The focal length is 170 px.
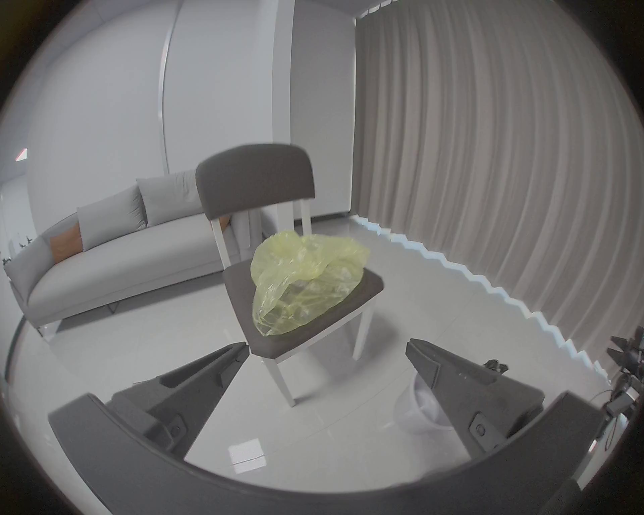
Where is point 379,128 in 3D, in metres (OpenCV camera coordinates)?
(0.605, -1.372, 1.520)

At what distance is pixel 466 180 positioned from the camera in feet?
3.398

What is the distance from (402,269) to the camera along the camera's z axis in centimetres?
128.6

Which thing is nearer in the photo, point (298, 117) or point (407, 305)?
point (407, 305)

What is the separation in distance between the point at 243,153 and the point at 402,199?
5.171 feet

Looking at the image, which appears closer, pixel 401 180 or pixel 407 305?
pixel 407 305

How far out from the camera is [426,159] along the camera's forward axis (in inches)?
48.88

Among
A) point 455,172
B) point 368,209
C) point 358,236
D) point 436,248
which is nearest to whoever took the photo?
point 455,172

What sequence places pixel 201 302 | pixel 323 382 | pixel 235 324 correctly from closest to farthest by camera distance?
pixel 323 382 → pixel 235 324 → pixel 201 302

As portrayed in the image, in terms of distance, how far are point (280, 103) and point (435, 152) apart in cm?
127.9

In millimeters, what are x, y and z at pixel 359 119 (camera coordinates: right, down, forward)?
(445, -1650, 1699)

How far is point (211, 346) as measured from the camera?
0.704 m

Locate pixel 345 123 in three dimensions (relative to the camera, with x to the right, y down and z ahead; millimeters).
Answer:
(278, -1610, 1737)

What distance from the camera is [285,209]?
44.97 inches

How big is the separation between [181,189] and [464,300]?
219.5 cm

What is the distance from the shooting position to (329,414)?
493 mm

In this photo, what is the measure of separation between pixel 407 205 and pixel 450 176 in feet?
1.710

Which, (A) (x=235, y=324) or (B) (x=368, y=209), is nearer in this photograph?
(A) (x=235, y=324)

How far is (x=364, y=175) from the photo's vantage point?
1.927 m

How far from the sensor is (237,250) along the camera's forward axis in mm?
1029

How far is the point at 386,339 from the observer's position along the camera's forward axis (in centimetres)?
77.1

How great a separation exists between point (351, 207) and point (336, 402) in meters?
2.180

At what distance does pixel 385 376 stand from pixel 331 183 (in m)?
1.981
